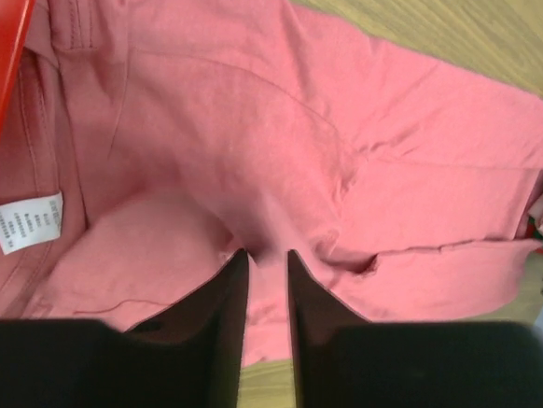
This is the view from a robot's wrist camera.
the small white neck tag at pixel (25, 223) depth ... 7.8 inches
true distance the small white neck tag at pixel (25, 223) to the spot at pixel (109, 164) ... 2.1 inches
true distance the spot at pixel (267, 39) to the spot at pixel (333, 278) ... 8.3 inches
